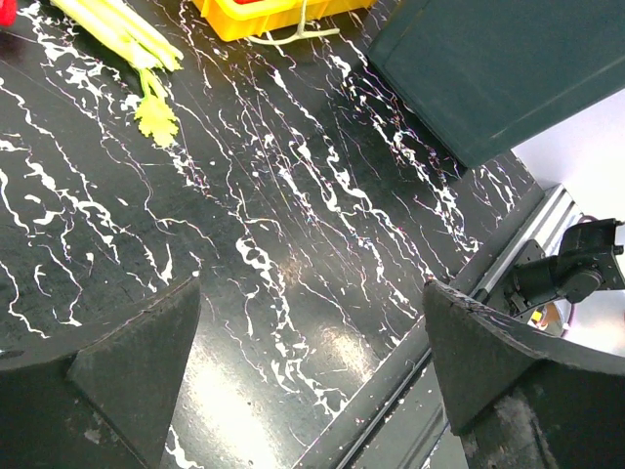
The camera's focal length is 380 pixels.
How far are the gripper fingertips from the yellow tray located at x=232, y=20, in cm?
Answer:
41.8 centimeters
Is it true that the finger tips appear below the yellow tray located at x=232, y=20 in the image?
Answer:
yes
